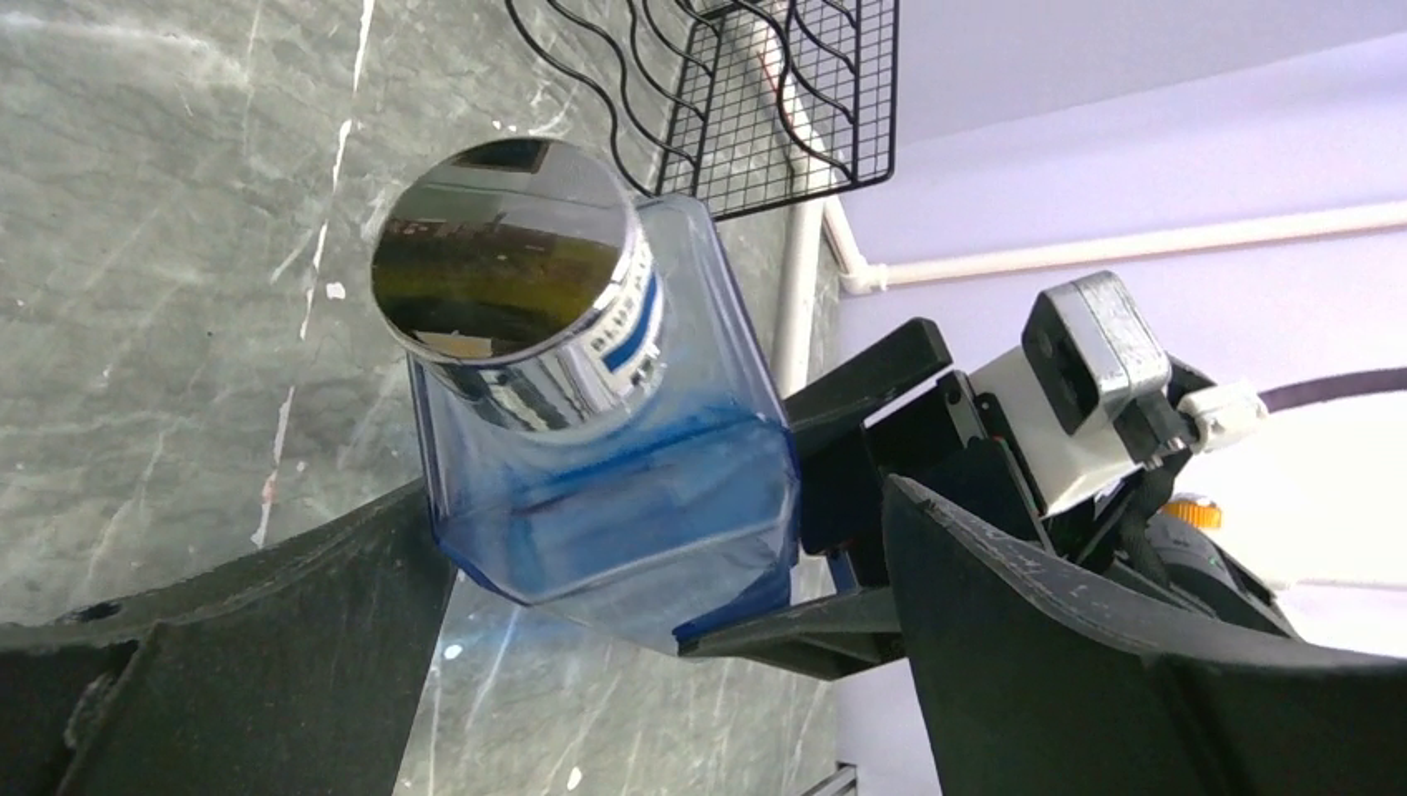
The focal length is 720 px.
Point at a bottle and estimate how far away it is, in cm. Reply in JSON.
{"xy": [613, 481], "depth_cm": 11.1}
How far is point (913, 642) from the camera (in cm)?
12.5
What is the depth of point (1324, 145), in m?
0.686
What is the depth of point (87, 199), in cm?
18.2
